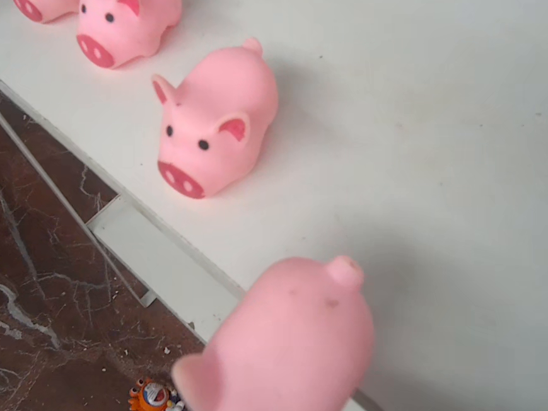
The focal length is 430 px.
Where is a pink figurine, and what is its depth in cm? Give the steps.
Location: (220, 109)
Opposite edges: (160, 144), (277, 97)
Size in the image = sqrt((277 - 160)^2 + (144 - 97)^2) = 126 px
Actual size ≈ 3.8 cm
Depth = focal length * actual size / size in the image = 430 * 3.8 / 126 = 13.0 cm
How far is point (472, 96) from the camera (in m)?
0.152
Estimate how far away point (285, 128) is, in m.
0.149
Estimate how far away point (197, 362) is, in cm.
8.2
